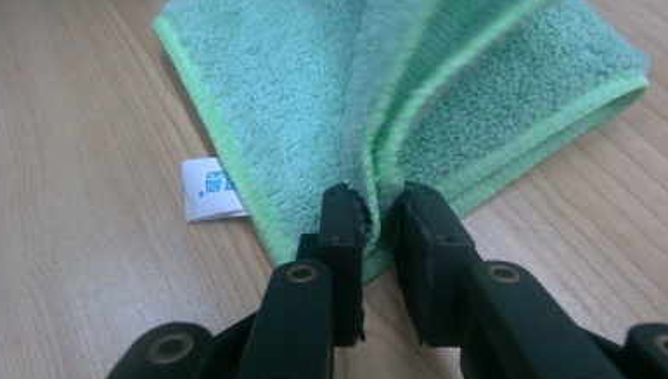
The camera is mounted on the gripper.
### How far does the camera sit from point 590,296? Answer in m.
Roughly 0.101 metres

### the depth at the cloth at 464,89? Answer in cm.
Roughly 9.8 centimetres

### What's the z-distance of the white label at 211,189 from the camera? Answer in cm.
Roughly 12.4 centimetres

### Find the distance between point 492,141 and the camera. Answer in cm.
Roughly 9.3 centimetres

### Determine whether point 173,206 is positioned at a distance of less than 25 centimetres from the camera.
Yes

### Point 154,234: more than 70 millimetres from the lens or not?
Yes

